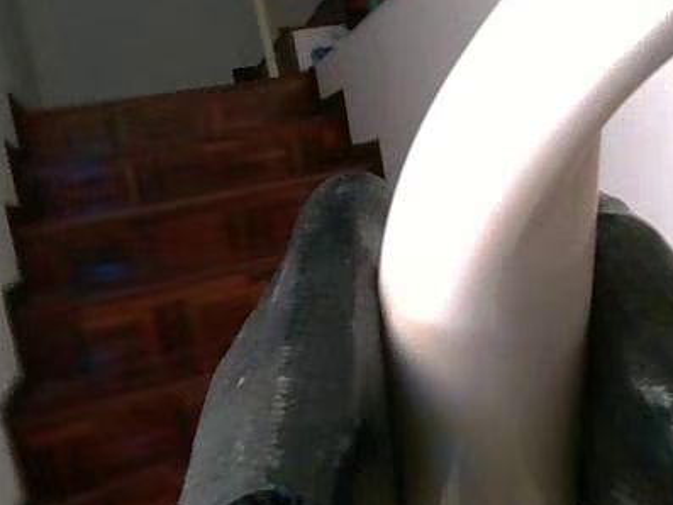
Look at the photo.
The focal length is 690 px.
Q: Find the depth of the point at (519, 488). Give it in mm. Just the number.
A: 67
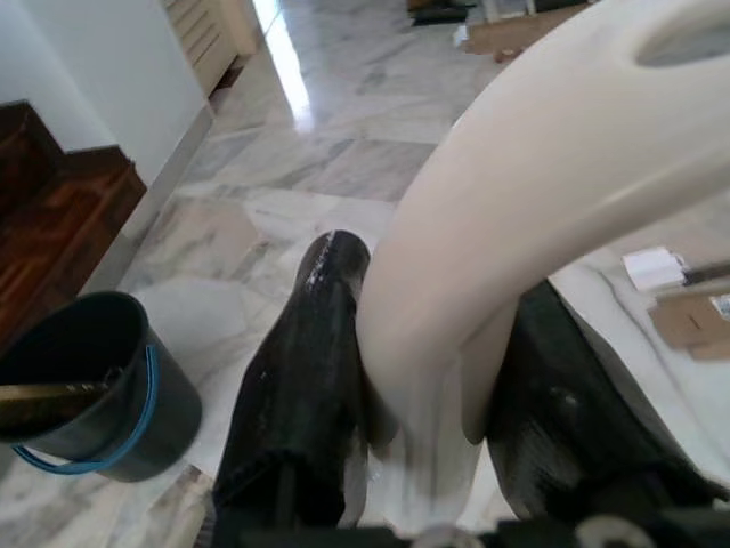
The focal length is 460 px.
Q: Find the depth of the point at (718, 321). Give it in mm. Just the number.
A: 806
